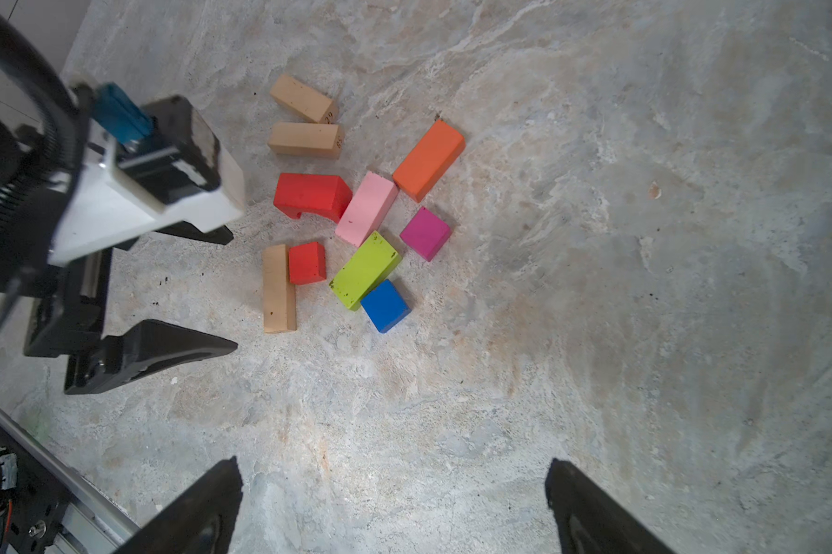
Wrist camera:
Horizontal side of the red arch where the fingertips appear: right
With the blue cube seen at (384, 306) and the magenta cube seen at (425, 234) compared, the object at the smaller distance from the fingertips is the blue cube.
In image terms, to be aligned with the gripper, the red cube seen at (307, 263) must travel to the right.
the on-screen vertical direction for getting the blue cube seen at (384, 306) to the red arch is up
